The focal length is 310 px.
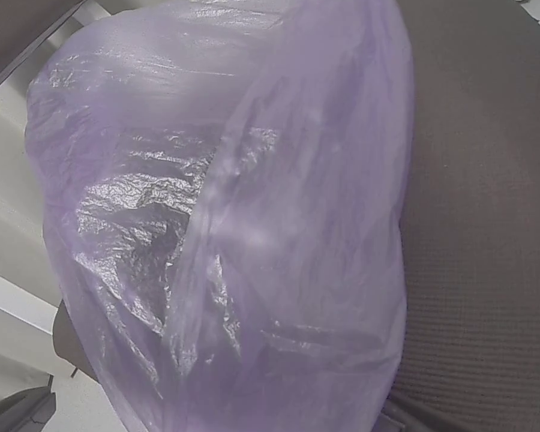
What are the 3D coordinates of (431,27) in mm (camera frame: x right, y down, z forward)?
(117, -128, 195)

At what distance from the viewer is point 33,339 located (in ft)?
2.099

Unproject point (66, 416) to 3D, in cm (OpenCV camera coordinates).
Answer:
(-55.4, 57.9, 65.2)

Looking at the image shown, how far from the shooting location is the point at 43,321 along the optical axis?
235 mm

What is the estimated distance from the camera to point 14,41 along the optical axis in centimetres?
21.4

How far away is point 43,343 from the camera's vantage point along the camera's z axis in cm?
66.2

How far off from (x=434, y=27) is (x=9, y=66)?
363 millimetres

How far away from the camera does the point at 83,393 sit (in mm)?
683

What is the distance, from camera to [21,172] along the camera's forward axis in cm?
43.0

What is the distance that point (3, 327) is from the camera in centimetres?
57.4

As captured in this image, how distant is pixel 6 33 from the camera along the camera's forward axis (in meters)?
0.207

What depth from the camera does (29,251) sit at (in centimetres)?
52.3

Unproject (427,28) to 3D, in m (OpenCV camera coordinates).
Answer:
(0.115, -0.128, 0.196)
